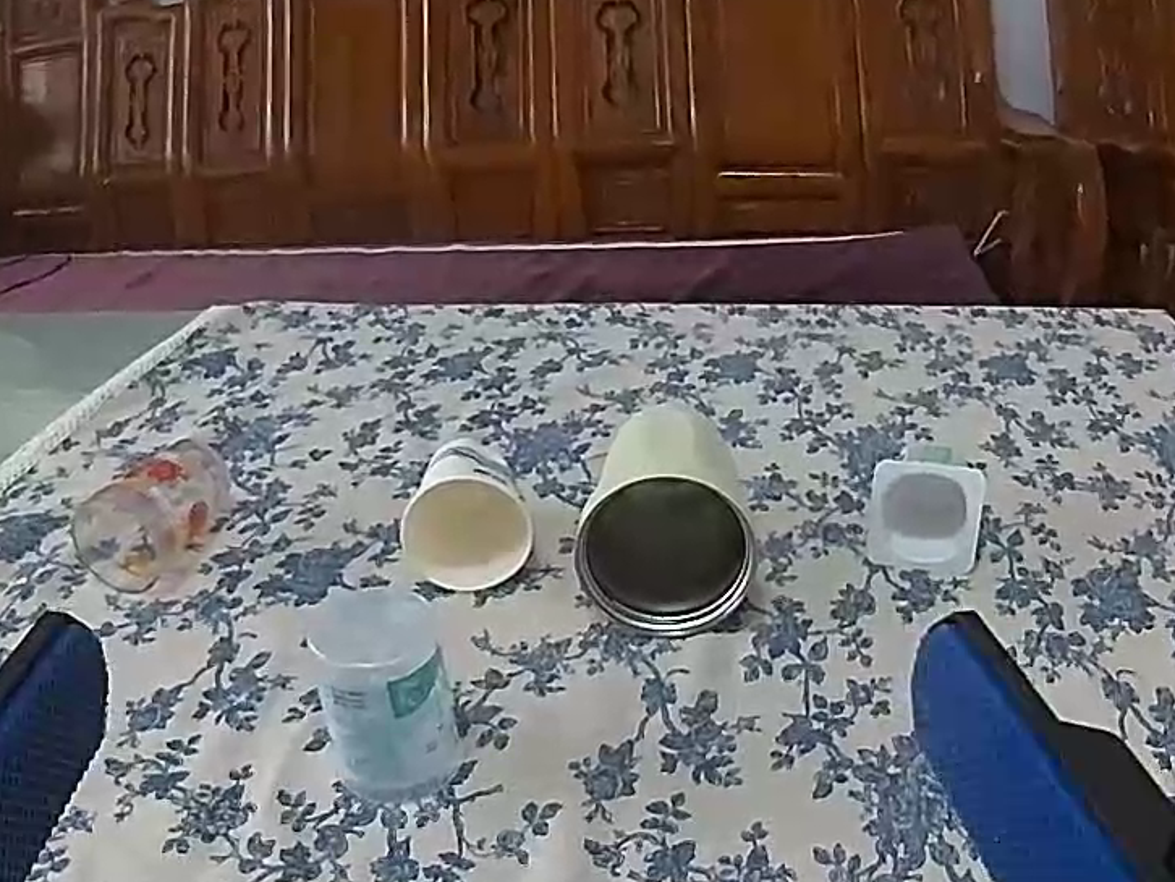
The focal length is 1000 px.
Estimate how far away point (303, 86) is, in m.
1.703
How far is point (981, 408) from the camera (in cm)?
68.4
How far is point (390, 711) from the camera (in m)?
0.382
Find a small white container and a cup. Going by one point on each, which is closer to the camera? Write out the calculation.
Small white container: at (384, 685), depth ~ 37.7 cm
Cup: at (465, 531), depth ~ 54.4 cm
Comparison: 37.7 < 54.4
Closer to the camera: small white container
